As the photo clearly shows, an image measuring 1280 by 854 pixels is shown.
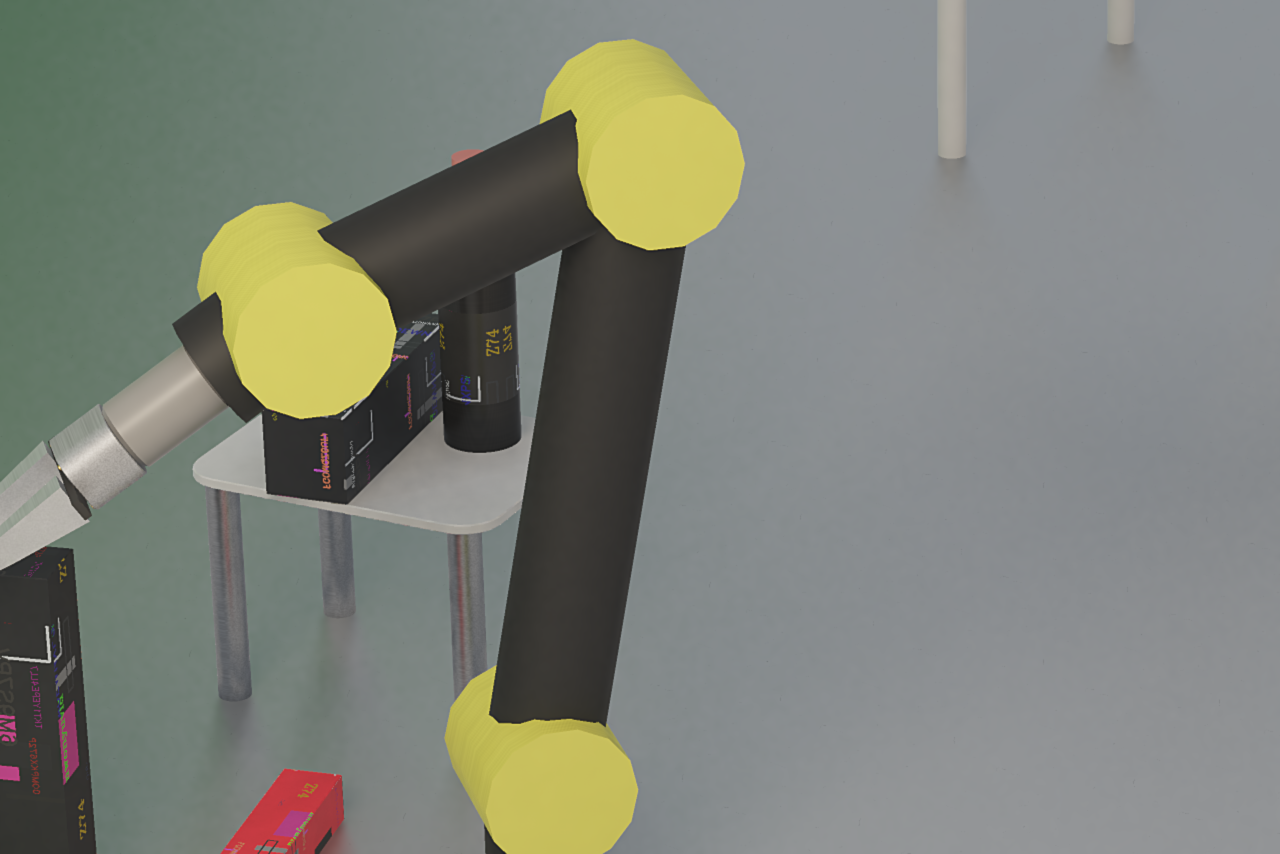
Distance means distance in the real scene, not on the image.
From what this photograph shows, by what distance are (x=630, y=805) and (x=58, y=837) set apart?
395 millimetres

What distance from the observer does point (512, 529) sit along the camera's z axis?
4214 mm

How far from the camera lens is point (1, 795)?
3.490 metres

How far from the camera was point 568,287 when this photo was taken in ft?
11.046

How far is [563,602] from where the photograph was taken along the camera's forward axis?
11.248 feet

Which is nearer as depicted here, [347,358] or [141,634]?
[347,358]

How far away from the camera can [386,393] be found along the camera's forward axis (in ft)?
12.618

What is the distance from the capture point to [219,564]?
3888mm

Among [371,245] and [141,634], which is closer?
[371,245]

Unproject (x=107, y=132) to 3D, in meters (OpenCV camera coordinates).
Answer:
(-0.537, -0.297, 5.119)

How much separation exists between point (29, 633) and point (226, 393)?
0.854 feet

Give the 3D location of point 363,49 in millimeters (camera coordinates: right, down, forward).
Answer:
(-291, -397, 5333)

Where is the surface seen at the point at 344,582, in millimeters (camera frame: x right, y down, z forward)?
(-236, 124, 4055)

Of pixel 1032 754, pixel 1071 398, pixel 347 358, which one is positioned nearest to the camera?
pixel 347 358

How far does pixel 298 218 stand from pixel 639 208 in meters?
0.225

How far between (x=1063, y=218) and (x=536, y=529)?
4.960 ft

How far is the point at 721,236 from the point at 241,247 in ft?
5.064

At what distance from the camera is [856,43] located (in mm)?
5311

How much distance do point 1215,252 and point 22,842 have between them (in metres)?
1.636

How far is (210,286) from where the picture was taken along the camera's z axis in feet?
10.918

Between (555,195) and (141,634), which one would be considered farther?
(141,634)

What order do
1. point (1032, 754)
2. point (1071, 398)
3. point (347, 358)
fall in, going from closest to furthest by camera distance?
1. point (347, 358)
2. point (1032, 754)
3. point (1071, 398)

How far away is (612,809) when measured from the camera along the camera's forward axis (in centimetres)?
347.7
